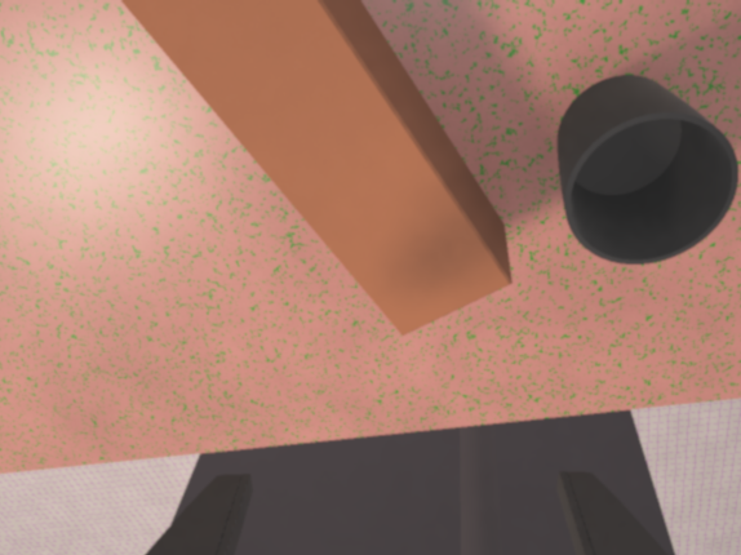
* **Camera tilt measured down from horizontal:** 55 deg
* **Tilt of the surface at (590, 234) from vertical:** 4 deg
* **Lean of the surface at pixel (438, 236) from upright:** 90 deg
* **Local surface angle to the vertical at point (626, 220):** 5 deg
